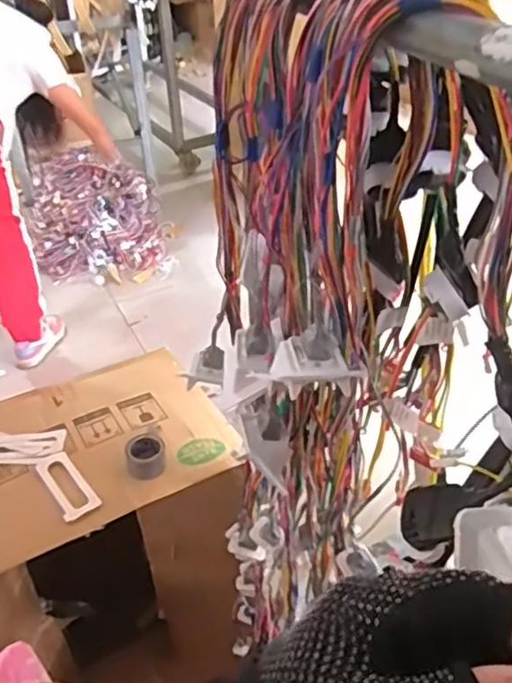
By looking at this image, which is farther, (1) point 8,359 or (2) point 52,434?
(1) point 8,359

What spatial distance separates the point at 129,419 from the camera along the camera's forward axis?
0.867 m

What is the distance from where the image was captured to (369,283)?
484mm

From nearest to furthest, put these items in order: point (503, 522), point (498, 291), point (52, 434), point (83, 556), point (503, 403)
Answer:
point (503, 522)
point (498, 291)
point (503, 403)
point (52, 434)
point (83, 556)

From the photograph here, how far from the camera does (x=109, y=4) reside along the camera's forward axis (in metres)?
2.205

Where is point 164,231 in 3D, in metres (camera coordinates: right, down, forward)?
(-0.344, -0.414, 2.381)

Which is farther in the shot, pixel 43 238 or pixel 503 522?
pixel 43 238

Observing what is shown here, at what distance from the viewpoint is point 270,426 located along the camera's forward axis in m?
0.489

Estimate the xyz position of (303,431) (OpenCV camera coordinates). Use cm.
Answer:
(3.8, 7.3, 52.1)

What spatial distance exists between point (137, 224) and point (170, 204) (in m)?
0.335

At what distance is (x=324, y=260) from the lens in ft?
1.340

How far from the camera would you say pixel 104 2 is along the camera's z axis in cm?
219.2

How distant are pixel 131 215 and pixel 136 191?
0.280ft

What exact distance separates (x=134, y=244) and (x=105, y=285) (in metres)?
0.183

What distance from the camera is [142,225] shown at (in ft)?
7.275

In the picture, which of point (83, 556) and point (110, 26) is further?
point (110, 26)

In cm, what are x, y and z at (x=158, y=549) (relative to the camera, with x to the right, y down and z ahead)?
(-15.4, 32.7, 101.0)

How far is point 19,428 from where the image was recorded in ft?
2.800

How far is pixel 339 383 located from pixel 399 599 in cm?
19.8

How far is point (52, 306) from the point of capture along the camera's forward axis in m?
2.055

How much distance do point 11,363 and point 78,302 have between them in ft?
1.224

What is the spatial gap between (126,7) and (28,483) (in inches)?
77.53

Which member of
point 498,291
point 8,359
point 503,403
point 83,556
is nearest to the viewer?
point 498,291
